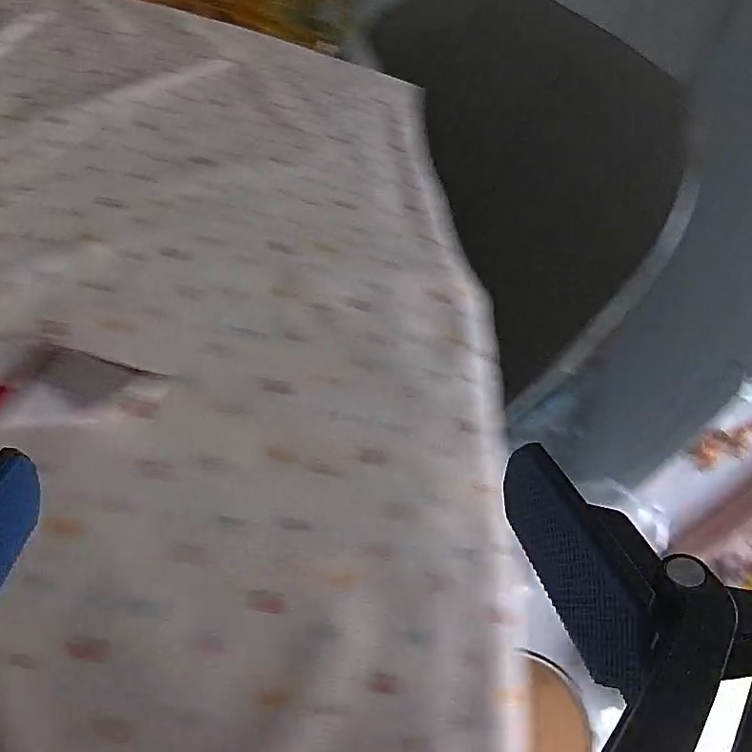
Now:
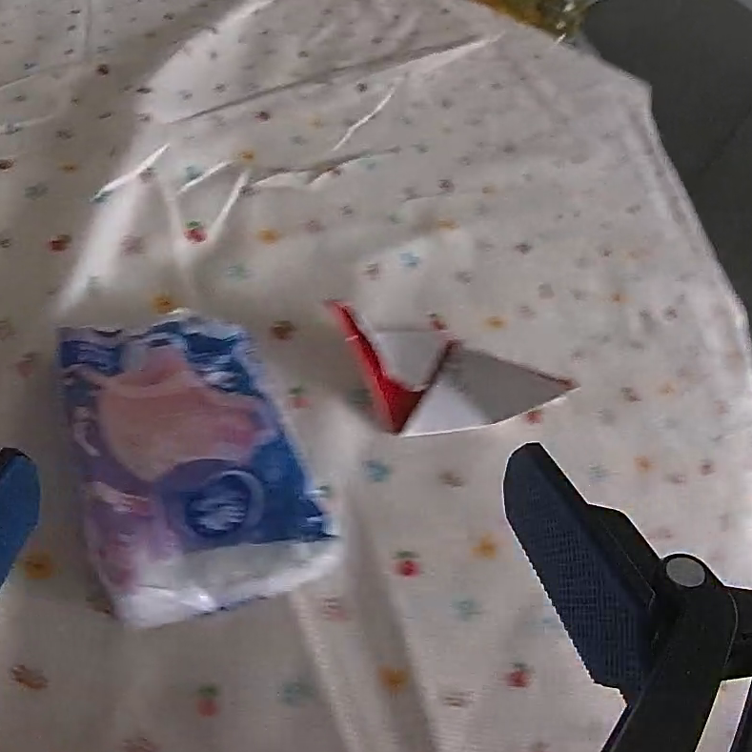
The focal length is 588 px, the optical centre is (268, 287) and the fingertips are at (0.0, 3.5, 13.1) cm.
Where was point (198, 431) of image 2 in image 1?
out of view
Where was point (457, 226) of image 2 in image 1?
[105, 239]
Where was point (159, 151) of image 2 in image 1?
out of view
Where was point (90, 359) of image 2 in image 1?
out of view
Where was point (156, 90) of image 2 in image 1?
out of view
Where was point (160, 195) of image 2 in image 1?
out of view
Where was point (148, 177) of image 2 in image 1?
out of view
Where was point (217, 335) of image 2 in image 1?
out of view
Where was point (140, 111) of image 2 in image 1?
out of view
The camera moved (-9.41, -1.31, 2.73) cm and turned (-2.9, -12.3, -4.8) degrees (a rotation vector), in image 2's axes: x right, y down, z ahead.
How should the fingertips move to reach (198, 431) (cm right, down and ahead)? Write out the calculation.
In image 1: out of view, so can't triangulate
Depth: about 13.0 cm
Right of the camera = (x - centre x) * depth / focal length = (198 - 268) * 13.0 / 588 = -1.5 cm
Down from the camera = (y - centre y) * depth / focal length = (431 - 287) * 13.0 / 588 = 3.2 cm
Offset = (right, down, depth) - fingertips = (-1.5, 3.2, 13.0) - (0.0, 3.5, 13.1) = (-1.5, -0.3, -0.1) cm
Between the fingers? yes
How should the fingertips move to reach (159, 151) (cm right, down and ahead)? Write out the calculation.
In image 1: out of view, so can't triangulate
Depth: about 21.5 cm
Right of the camera: about -4.1 cm
Down from the camera: about -5.2 cm
Offset = (right, down, depth) - fingertips = (-4.1, -5.2, 21.5) - (0.0, 3.5, 13.1) = (-4.1, -8.7, 8.4) cm
Between the fingers? no
